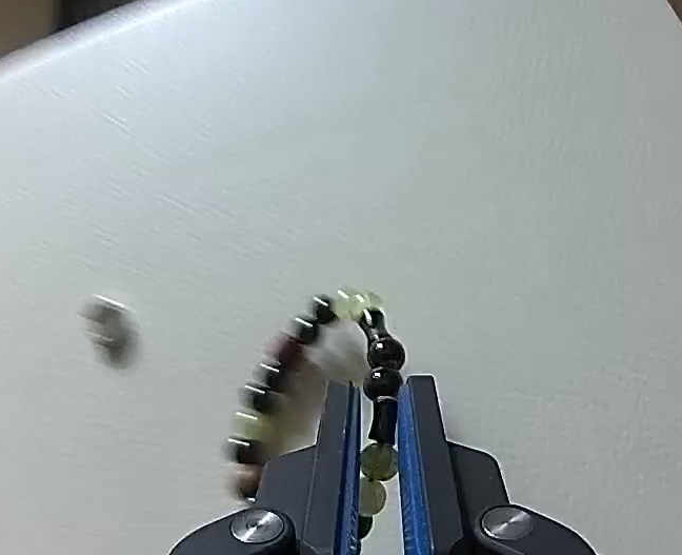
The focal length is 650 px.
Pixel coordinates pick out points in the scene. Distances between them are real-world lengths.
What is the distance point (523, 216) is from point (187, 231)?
0.318 ft

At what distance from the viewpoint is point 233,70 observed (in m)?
0.206

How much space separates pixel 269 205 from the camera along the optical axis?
7.36 inches

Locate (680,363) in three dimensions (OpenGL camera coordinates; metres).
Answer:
(0.084, -0.023, -0.146)

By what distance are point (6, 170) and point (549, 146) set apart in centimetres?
18.8

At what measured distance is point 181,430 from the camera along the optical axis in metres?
0.172

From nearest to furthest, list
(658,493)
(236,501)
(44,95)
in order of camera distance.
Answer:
(658,493), (236,501), (44,95)

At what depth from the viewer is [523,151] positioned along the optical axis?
17.4 centimetres

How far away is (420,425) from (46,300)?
0.141 meters

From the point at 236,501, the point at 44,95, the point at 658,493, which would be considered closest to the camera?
the point at 658,493

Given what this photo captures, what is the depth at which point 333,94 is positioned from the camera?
0.194 meters

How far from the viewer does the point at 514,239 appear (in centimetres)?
16.7

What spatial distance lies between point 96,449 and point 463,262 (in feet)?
0.383

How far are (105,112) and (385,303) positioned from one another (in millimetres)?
123

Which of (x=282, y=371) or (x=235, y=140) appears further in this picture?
(x=235, y=140)

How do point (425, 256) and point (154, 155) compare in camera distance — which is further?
point (154, 155)

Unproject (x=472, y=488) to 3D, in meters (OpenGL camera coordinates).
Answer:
(0.019, -0.031, -0.090)

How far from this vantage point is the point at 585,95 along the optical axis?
175 mm

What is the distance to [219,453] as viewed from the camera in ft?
0.549

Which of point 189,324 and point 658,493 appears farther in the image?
point 189,324

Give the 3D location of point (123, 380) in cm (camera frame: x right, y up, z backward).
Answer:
(-6.3, -3.0, -18.0)

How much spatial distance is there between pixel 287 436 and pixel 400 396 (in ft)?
0.150

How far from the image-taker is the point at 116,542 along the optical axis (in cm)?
16.5
